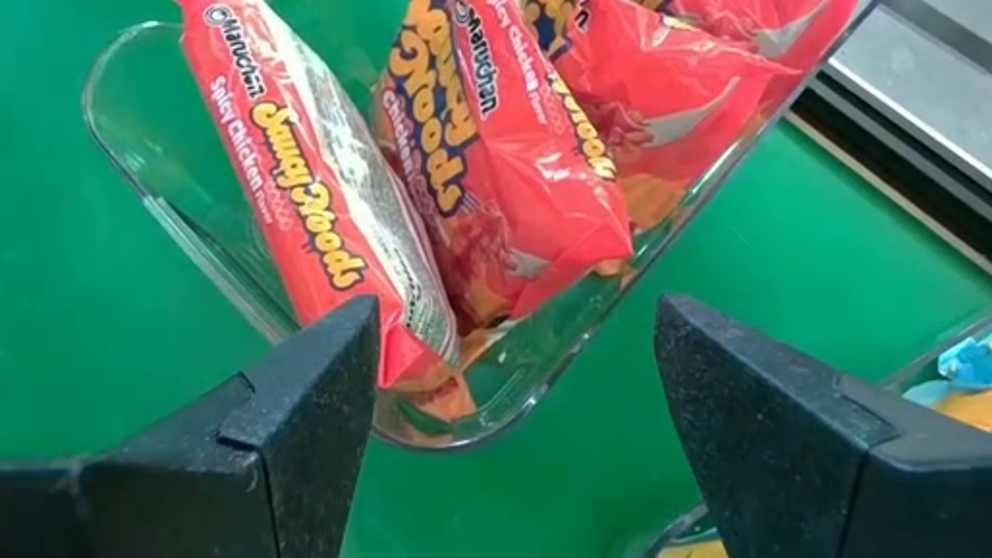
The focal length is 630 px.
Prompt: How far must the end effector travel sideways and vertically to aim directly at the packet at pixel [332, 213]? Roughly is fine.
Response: Left: 5 cm, up: 0 cm

